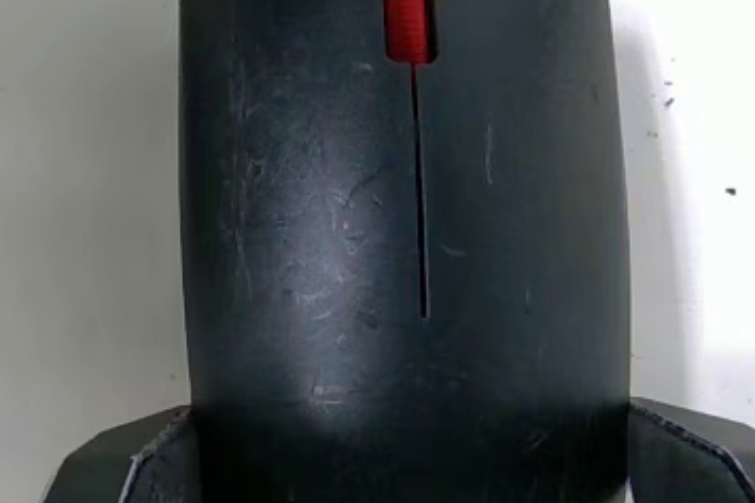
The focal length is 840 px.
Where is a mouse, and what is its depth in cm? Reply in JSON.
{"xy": [404, 206], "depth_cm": 9.5}
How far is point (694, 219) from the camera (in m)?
0.126
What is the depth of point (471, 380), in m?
0.094
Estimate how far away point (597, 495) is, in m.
0.103
